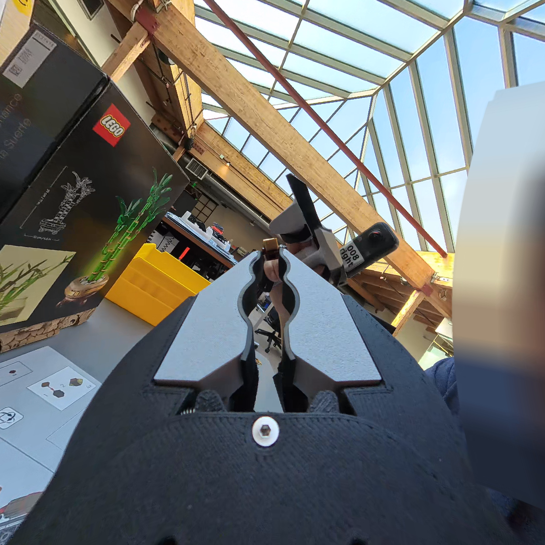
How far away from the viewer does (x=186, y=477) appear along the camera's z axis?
1.72 inches

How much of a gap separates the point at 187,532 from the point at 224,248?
251.4 cm

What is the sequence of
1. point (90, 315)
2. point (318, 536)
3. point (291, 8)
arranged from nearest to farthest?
point (318, 536)
point (90, 315)
point (291, 8)

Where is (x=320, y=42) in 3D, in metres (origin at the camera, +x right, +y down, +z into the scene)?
(0.984, -4.710, 4.675)

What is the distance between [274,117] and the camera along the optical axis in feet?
13.748

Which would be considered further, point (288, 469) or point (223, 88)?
point (223, 88)

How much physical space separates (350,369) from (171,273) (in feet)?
2.085

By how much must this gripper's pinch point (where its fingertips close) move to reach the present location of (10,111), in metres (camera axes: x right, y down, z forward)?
(-0.177, -0.095, 0.002)

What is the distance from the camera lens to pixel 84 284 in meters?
0.276

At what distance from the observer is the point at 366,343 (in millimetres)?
75

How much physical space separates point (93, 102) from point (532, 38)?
5.969 m

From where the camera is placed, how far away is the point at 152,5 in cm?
347.9

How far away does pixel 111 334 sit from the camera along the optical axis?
0.351 meters

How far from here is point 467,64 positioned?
4.089 meters

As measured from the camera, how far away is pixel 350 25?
428.6 cm

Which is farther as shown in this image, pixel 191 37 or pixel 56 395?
pixel 191 37

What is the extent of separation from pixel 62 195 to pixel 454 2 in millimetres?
6207

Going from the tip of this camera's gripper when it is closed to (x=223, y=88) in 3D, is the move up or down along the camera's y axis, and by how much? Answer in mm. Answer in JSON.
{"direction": "up", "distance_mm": 3141}

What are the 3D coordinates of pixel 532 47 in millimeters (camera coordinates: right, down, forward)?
(3798, -3280, 3338)

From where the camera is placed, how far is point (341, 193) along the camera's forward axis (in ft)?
15.501

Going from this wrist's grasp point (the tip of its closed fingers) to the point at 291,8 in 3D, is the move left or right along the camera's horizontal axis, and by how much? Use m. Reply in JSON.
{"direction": "right", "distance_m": 0.333}

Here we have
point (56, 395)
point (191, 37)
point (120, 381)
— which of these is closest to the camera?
point (120, 381)

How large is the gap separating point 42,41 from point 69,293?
22.4cm

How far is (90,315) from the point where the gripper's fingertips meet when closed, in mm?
339

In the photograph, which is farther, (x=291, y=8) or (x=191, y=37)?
(x=291, y=8)

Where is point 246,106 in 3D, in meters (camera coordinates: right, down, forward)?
(-0.465, -2.945, 4.052)

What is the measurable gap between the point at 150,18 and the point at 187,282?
514.7 centimetres
